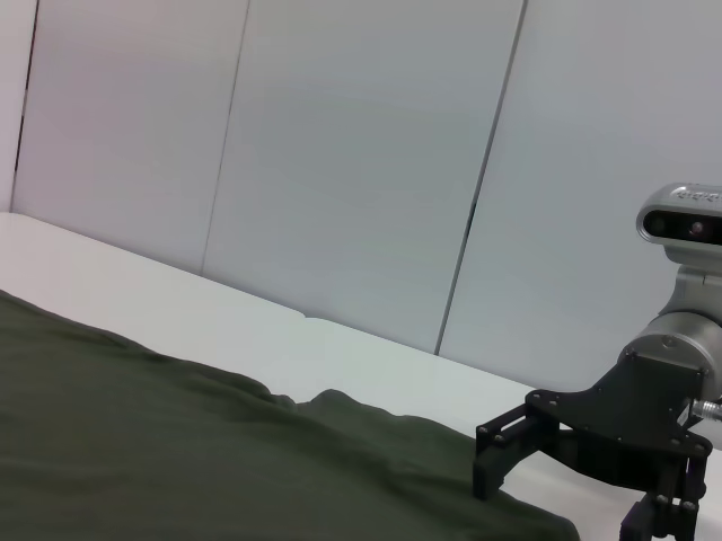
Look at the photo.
Input: Which is nearer to the camera, would you say: the shirt located at (169,451) or pixel (151,265)?
Output: The shirt located at (169,451).
Input: I'd like to know which is nearer the camera: pixel (258,111) or pixel (522,219).
Output: Pixel (522,219).
Input: Camera-to-pixel (456,277) range? Round it.
Output: 84 cm.
Input: Pixel (117,254) is how far from the camera? Round it.
Output: 101 cm.
Input: Which is the closer of the two, pixel (599,322) or pixel (261,157)?
Output: Pixel (599,322).
Input: Judging from the image, how far is the shirt located at (169,451) from pixel (117,254)? Round it.
Output: 60 cm.
